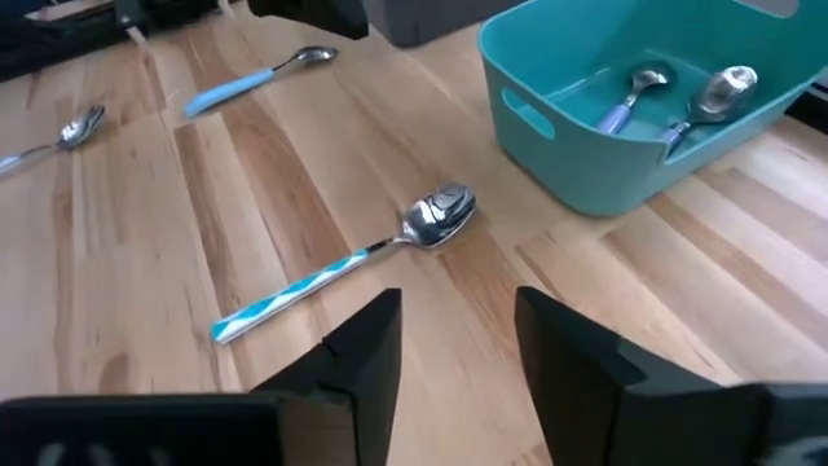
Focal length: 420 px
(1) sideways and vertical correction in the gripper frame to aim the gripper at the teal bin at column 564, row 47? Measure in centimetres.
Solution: The in-plane displacement from the gripper axis to the teal bin at column 564, row 47 amounts to 9.6 cm right and 7.7 cm up.
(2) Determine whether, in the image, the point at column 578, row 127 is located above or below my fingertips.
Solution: In the image, the point at column 578, row 127 is above the fingertips.
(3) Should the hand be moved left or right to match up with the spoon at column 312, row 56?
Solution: Left, as far as I can tell.
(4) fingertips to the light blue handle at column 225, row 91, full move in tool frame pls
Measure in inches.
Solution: Shift 7.7 in left, 1.7 in up and 12.4 in forward.
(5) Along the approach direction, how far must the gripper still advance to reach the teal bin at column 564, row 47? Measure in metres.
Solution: The teal bin at column 564, row 47: 0.248 m.
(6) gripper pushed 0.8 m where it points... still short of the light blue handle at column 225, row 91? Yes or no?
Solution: no
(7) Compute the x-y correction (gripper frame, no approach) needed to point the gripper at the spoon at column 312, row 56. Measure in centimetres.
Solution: The in-plane displacement from the gripper axis to the spoon at column 312, row 56 amounts to 12.0 cm left and 7.5 cm up.
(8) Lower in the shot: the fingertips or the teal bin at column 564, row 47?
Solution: In the shot, the fingertips appear lower than the teal bin at column 564, row 47.
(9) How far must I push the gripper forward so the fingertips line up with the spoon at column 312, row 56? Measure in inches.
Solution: Estimated 13.9 in.
